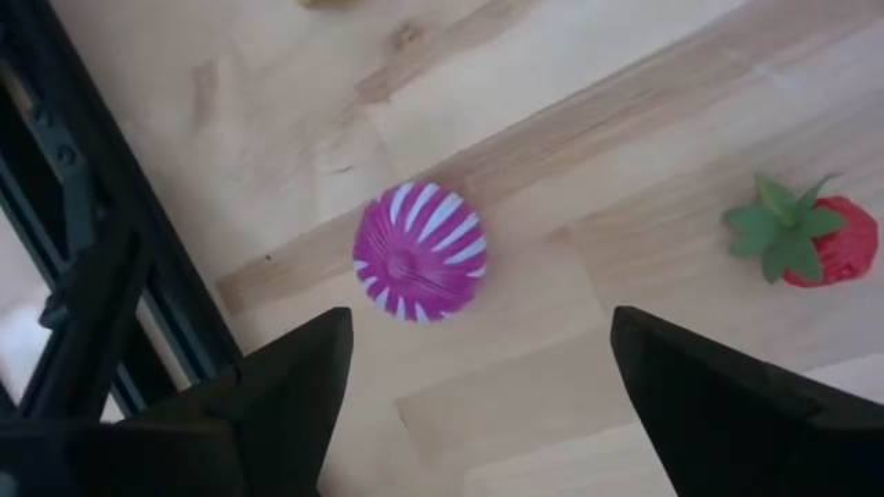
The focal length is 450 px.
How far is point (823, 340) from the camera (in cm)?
17.1
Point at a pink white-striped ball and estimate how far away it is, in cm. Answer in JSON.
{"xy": [419, 247], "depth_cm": 16.0}
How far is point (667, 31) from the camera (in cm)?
16.1
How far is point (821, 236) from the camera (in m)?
0.143
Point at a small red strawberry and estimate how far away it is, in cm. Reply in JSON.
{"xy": [811, 235], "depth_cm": 14.5}
